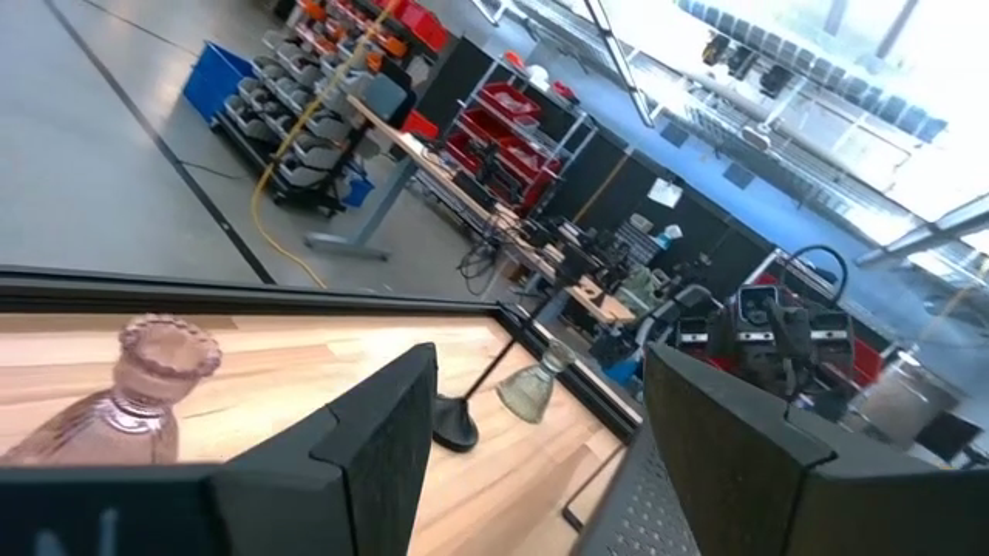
Moving straight along its axis, the tool tip reaches the level of the pink holder at (133, 393) after 3.0 inches.
The arm's lateral step to align the jaws with the pink holder at (133, 393) is 6.2 inches left.
